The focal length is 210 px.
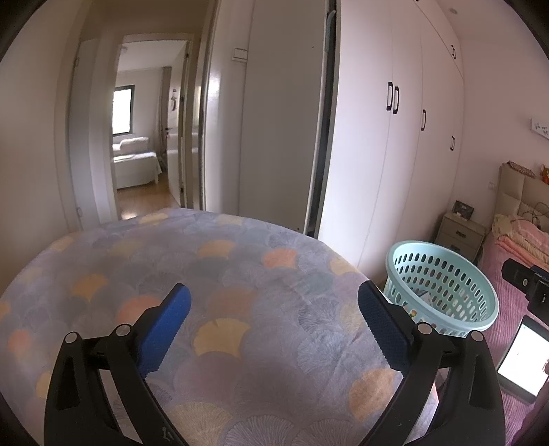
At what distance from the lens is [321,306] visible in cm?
22.2

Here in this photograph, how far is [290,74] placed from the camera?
61.3cm

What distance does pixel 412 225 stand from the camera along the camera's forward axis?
48.85 inches

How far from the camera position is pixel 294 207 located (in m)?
0.73

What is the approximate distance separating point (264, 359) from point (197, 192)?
1094 millimetres

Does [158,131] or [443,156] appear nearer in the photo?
[443,156]

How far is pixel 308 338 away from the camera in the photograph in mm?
183

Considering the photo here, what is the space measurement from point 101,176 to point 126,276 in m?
2.12

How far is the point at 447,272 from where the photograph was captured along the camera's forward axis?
14.78 inches

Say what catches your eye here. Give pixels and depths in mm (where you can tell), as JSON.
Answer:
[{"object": "lit tablet", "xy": [524, 361]}, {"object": "pale turquoise basket", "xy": [445, 270], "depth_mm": 380}, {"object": "shell-patterned cloth", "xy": [240, 274], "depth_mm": 261}, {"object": "pink bed", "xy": [498, 270]}]

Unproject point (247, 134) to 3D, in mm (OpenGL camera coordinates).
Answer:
(-132, 426, -958)

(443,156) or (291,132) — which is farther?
(443,156)

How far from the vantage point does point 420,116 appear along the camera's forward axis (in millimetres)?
830

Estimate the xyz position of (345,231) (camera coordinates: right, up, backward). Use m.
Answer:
(0.264, -0.031, -0.772)

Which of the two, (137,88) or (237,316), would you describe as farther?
(137,88)

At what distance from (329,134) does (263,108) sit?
1.302 ft

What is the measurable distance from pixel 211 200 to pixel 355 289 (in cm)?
95.0

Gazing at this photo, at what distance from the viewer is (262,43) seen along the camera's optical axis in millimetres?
717
